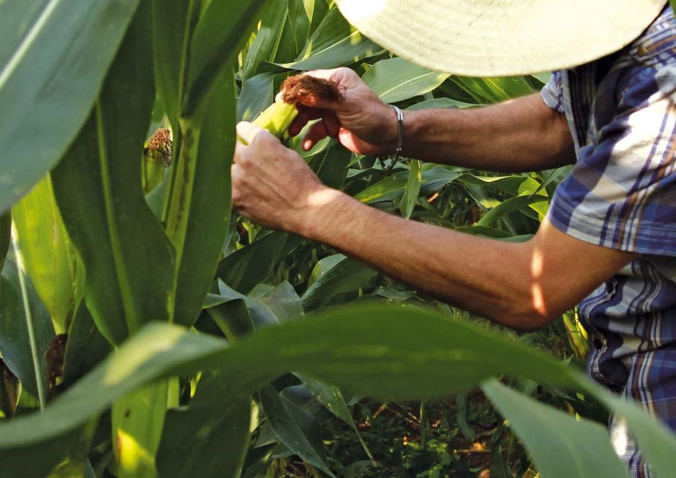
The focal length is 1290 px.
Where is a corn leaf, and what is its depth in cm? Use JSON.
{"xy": [201, 200], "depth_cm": 103.4}
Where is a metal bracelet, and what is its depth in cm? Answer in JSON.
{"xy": [398, 136], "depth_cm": 158.5}
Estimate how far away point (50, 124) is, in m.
0.879
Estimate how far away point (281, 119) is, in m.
1.370
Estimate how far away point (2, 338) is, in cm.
113.0
